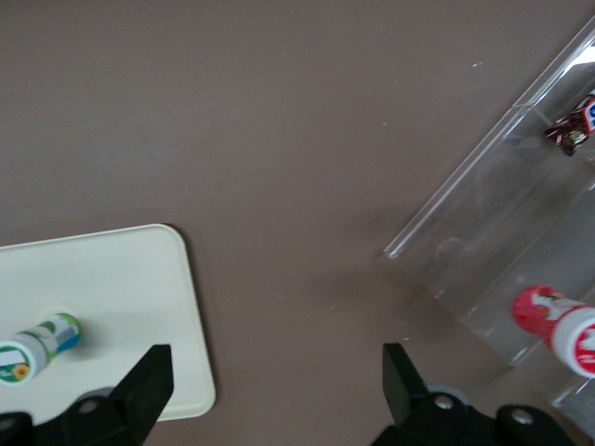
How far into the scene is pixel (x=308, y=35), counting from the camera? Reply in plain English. Depth: 418 millimetres.
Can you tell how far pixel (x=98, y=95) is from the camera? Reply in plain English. It's roughly 432 millimetres from the lens.
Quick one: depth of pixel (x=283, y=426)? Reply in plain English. Close to 492 millimetres.
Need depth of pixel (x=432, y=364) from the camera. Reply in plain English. That's 474 millimetres.
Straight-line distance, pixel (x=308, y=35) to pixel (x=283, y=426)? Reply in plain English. approx 507 millimetres
